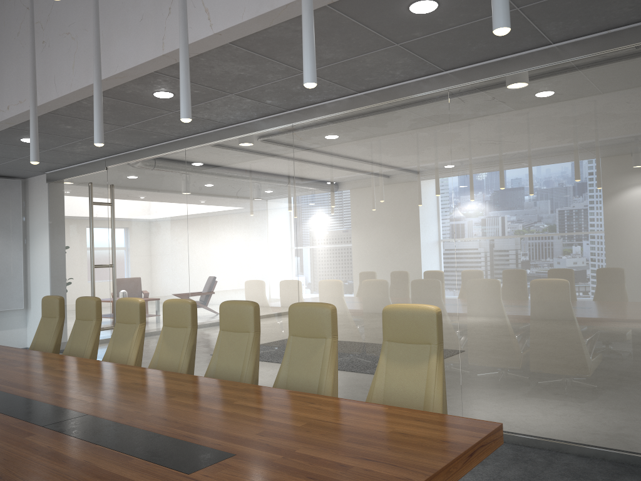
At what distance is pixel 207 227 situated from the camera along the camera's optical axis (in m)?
7.57

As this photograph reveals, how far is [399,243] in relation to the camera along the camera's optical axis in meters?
5.74

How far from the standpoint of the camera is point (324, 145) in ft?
20.8

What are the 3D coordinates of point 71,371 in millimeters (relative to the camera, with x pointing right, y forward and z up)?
(-2024, 4516, -1062)

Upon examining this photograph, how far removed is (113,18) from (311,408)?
13.2 feet

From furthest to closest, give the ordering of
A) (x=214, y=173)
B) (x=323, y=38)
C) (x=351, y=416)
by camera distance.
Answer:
(x=214, y=173)
(x=323, y=38)
(x=351, y=416)

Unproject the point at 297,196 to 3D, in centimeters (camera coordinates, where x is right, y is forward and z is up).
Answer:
(-28, 659, 52)

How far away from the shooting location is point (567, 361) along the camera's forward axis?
186 inches

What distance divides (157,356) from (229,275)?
221cm

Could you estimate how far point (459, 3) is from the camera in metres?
3.93

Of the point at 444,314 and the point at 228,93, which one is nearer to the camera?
the point at 444,314

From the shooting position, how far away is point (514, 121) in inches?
197

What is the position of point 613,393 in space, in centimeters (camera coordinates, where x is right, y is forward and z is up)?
(238, 452, -125)

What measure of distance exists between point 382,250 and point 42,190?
24.9ft

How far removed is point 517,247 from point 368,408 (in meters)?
2.58

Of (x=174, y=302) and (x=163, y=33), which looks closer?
(x=163, y=33)

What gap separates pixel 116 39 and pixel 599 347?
4997mm

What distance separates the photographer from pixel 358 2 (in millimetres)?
3851

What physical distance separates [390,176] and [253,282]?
2325mm

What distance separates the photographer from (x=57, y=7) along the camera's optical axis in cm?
575

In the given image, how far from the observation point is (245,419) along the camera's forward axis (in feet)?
9.73

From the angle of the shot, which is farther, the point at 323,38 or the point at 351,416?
the point at 323,38

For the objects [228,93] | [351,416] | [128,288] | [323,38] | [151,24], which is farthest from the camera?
[128,288]
